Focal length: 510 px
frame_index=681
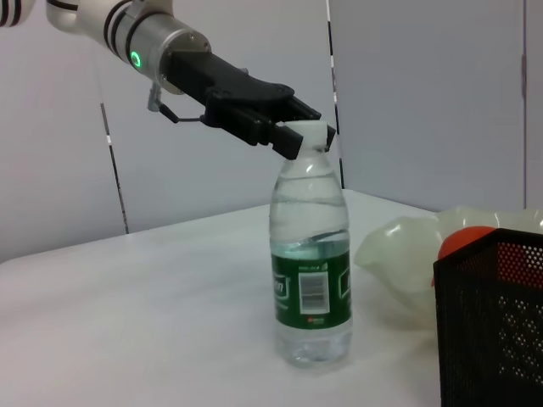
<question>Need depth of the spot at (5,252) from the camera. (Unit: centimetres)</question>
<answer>78.9 centimetres</answer>
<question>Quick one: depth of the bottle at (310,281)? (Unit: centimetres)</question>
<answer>37.3 centimetres</answer>
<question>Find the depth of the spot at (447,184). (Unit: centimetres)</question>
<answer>72.6 centimetres</answer>
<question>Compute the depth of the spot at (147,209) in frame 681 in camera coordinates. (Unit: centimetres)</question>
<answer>86.8 centimetres</answer>
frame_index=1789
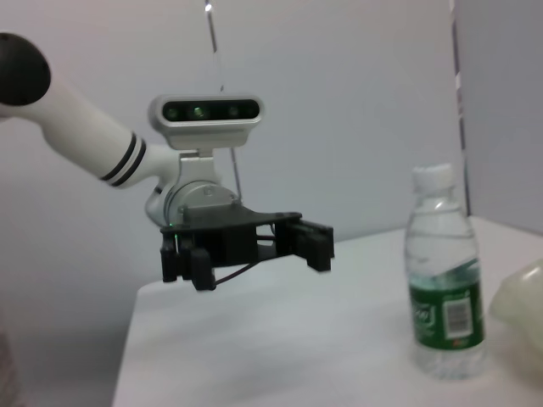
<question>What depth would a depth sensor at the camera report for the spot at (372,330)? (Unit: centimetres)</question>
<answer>55.4 centimetres</answer>
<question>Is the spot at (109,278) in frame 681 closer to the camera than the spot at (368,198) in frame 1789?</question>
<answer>Yes</answer>
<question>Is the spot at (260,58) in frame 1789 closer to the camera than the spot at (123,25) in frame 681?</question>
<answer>No</answer>
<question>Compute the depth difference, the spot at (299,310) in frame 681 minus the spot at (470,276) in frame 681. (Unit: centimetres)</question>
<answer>11.5 centimetres</answer>
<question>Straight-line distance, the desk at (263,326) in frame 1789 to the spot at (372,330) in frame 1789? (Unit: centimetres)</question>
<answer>13.0 centimetres</answer>
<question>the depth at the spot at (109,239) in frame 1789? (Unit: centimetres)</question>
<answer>83.7 centimetres</answer>
